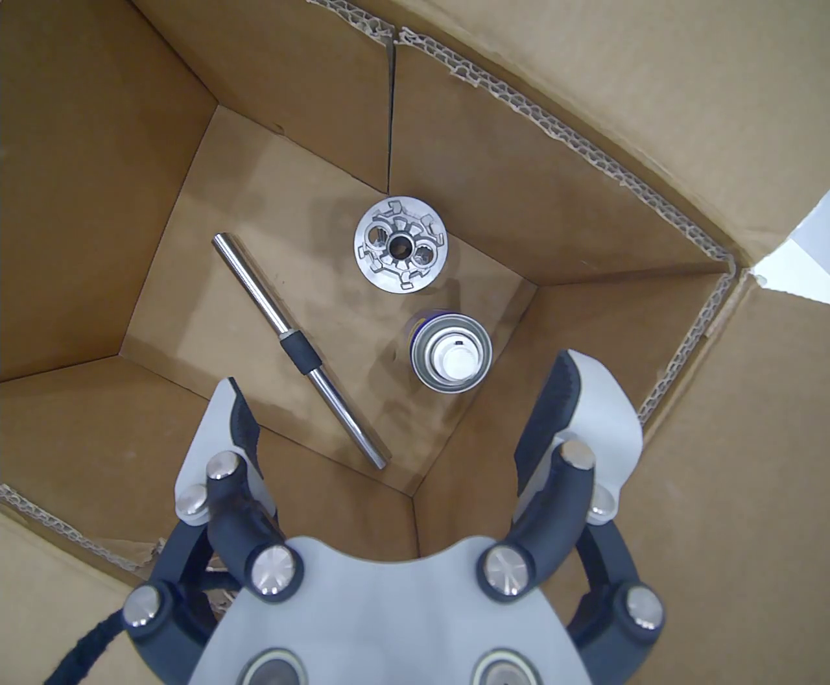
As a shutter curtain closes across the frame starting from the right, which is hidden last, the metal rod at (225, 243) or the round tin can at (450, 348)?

The metal rod

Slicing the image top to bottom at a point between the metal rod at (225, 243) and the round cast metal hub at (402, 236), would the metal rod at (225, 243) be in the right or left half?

Left

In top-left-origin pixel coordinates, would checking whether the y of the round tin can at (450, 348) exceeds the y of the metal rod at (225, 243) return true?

Yes

